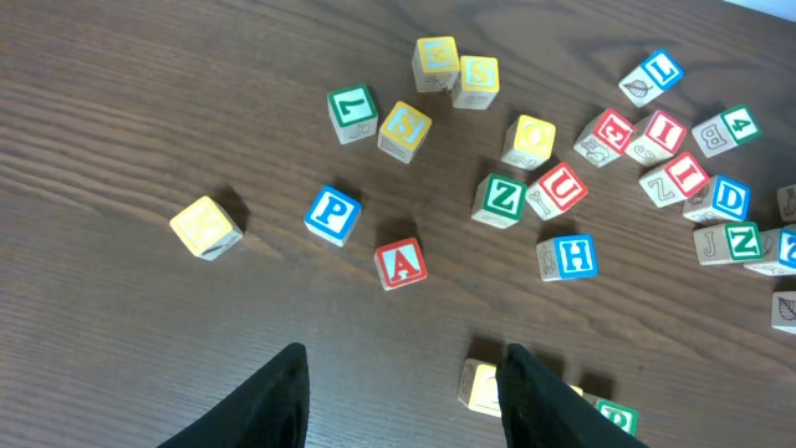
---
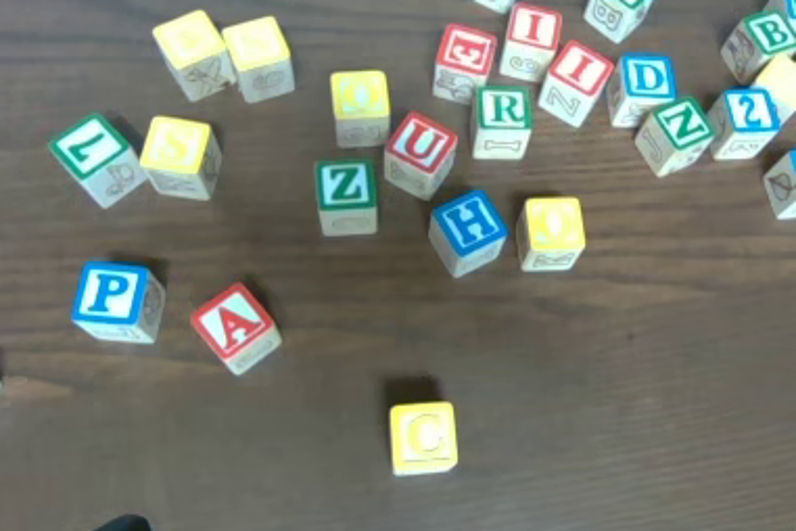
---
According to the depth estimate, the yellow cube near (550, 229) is 35.6 centimeters from the camera.
